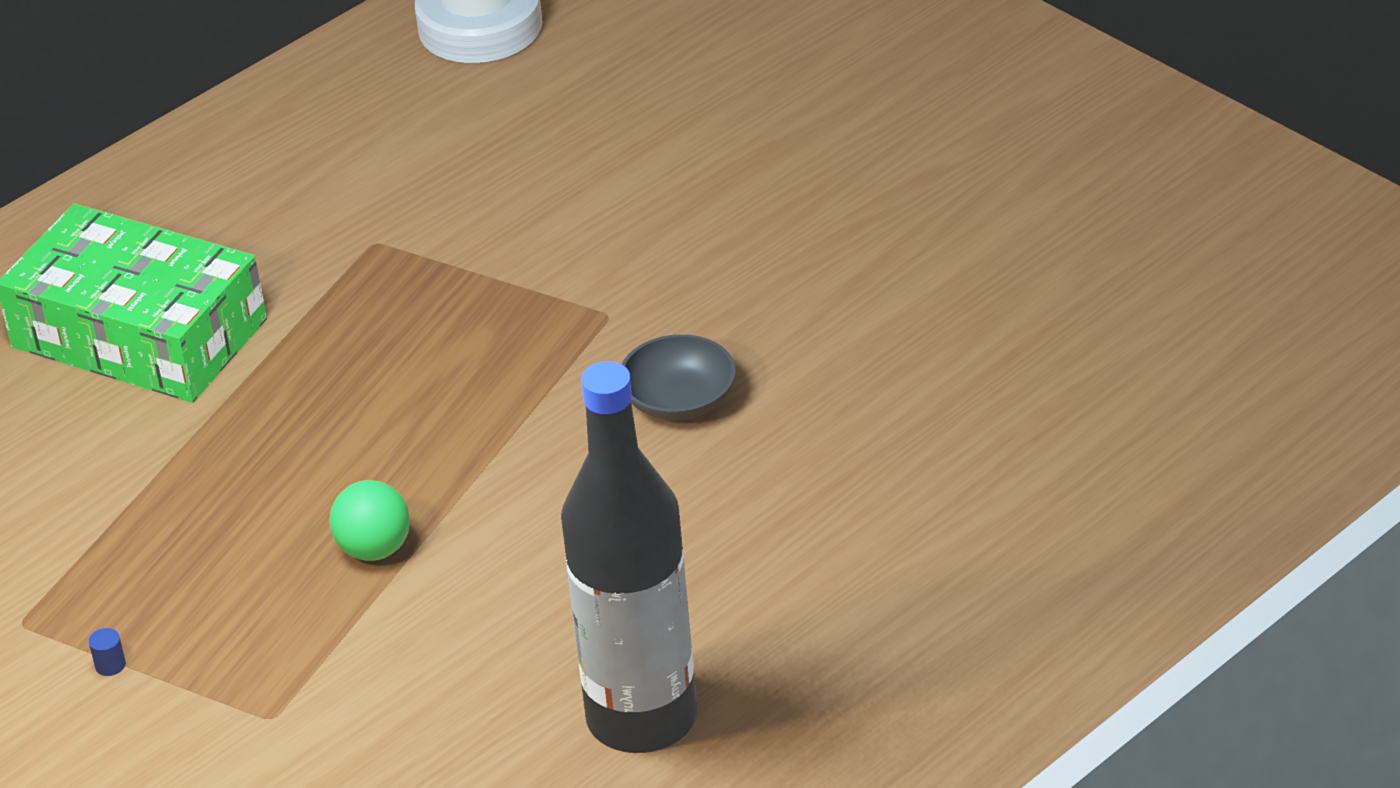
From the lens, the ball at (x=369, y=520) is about 2.50m away.
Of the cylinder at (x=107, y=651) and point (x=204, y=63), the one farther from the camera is point (x=204, y=63).
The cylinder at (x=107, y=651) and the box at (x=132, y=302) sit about 0.33m from each other.
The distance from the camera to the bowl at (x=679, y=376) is 2.66m.
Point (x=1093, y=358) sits 2.65m from the camera.
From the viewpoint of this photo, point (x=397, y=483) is 2.59m away.
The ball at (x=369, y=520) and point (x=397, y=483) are 0.10m apart.
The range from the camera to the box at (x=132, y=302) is 2.66m.
